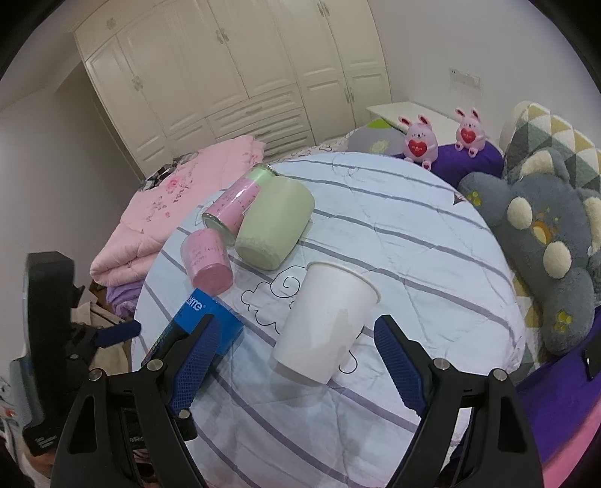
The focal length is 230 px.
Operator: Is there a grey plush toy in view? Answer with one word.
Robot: Yes
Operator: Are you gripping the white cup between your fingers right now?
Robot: No, the white cup is resting on the striped surface between your open fingers.
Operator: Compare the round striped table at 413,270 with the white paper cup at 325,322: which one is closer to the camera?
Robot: When the round striped table at 413,270 and the white paper cup at 325,322 are compared by distance to the camera, the closer is the white paper cup.
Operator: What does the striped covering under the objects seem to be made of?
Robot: It seems to be made of fabric.
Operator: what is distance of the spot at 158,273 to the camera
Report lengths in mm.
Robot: The spot at 158,273 appears at a camera distance of 361 millimetres.
